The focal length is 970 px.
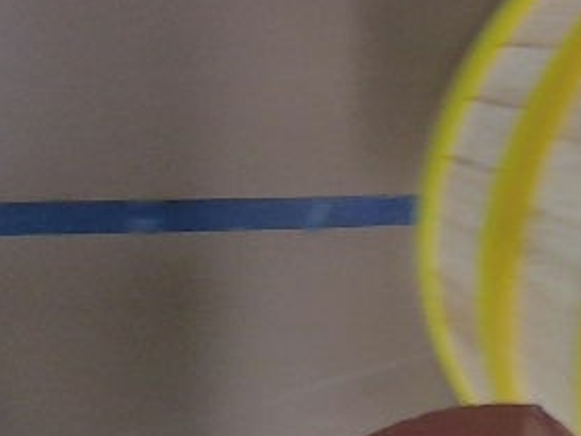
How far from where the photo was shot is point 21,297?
11.66 inches

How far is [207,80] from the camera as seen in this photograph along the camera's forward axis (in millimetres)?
294

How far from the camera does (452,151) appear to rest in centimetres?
29.3

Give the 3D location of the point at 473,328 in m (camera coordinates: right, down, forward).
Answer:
(0.053, 0.032, 0.273)

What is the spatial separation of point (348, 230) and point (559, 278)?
4.02 inches

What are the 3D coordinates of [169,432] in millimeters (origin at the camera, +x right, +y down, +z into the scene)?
(-39, 70, 315)

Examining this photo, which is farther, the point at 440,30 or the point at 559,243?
the point at 440,30

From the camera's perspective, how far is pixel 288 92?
299 millimetres

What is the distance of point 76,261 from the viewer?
0.975 feet

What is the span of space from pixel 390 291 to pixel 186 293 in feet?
0.220

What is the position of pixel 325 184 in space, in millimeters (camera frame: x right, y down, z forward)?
(11, -10, 307)

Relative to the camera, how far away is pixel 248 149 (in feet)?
0.986

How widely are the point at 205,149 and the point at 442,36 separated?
82mm

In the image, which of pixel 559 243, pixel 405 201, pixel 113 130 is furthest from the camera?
pixel 405 201

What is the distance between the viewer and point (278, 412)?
32.1 cm

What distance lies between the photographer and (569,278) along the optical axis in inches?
8.48

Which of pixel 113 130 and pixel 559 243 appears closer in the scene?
pixel 559 243

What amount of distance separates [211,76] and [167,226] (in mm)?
47

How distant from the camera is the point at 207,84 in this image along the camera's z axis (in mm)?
294

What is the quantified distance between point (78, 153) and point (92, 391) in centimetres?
7.5

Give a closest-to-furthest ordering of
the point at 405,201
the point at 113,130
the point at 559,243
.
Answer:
the point at 559,243, the point at 113,130, the point at 405,201

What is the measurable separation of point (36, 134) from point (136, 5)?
1.85 inches
